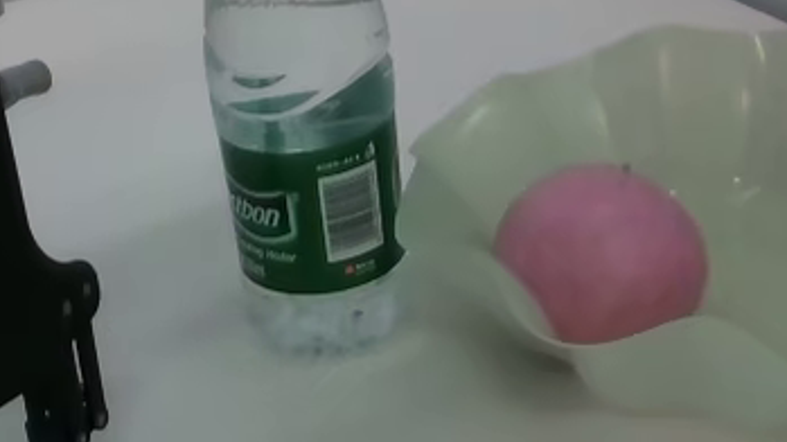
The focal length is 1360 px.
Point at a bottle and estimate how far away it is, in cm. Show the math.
Location: (296, 30)
Edge pixels: (217, 120), (392, 99)
Size in pixels = √((392 - 217)² + (120 - 99)²) = 176 px
Physical size ≈ 5.6 cm
Distance = focal length × physical size / size in pixels = 1360 × 5.6 / 176 = 43.3 cm
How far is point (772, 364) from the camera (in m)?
0.360
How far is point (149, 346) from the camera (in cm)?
50.3
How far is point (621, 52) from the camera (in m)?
0.518
